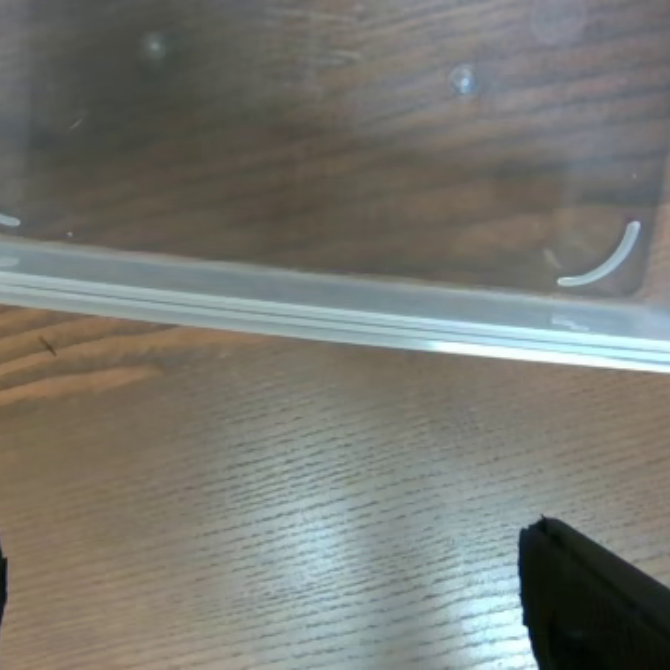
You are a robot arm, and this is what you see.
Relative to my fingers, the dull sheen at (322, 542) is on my right.
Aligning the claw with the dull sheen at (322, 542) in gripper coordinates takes 1.5 cm to the right and 11.9 cm down.
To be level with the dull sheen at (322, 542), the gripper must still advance 12.1 cm.
